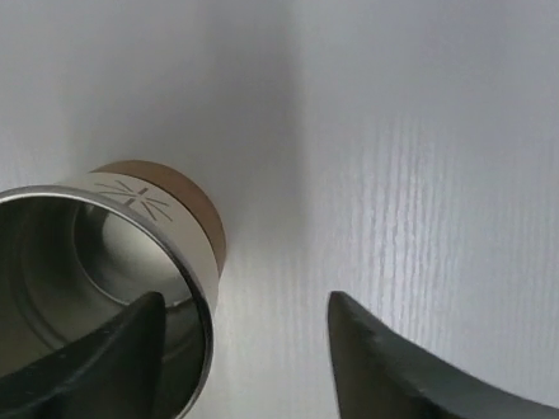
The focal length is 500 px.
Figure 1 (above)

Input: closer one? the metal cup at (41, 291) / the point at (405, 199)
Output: the metal cup at (41, 291)
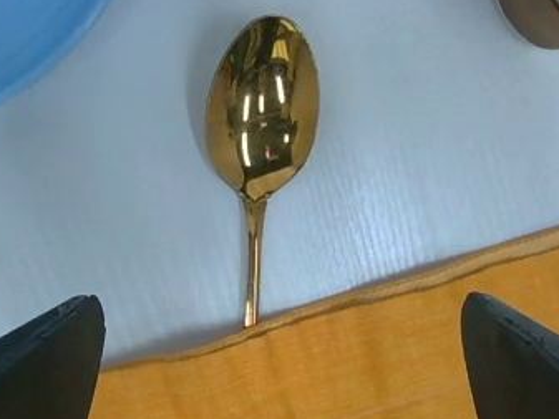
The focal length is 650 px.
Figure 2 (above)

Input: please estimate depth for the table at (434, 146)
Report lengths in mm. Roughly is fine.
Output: approx. 269 mm
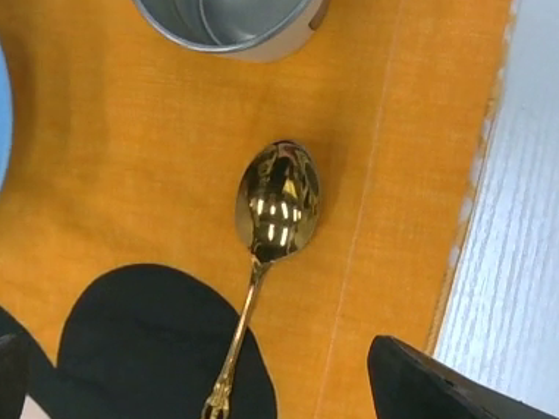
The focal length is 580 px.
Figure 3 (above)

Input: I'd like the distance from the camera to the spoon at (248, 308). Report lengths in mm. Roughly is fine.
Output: approx. 308 mm
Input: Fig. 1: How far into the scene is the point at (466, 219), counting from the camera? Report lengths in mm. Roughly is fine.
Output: approx. 204 mm
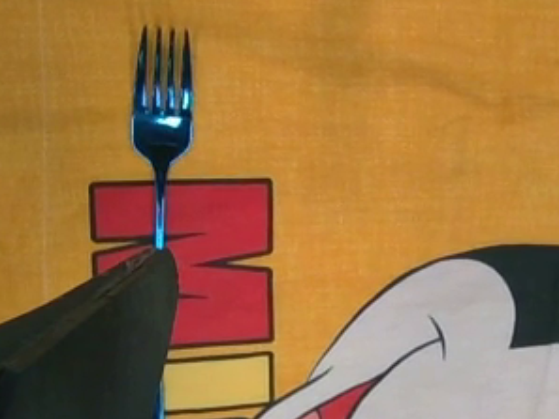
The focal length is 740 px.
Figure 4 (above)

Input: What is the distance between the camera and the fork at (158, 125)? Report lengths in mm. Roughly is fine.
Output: approx. 306 mm
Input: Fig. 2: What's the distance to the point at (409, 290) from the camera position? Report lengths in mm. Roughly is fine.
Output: approx. 266 mm
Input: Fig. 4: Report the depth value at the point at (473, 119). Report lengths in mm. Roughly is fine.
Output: approx. 325 mm
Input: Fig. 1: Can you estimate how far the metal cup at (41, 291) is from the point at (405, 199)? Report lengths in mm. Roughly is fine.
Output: approx. 143 mm
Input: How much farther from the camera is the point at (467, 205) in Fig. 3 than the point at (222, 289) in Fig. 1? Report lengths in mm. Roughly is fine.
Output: 76 mm
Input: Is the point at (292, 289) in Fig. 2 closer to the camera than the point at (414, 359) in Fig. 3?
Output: no
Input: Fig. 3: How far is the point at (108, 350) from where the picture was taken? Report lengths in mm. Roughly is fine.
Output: approx. 322 mm
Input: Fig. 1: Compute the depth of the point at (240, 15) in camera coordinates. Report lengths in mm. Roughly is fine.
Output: approx. 186 mm
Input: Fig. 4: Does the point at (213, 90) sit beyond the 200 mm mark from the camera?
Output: yes
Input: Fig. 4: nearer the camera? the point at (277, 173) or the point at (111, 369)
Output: the point at (111, 369)
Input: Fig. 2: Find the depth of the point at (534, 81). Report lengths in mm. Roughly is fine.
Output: approx. 276 mm
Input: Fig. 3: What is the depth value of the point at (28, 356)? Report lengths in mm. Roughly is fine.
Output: approx. 329 mm
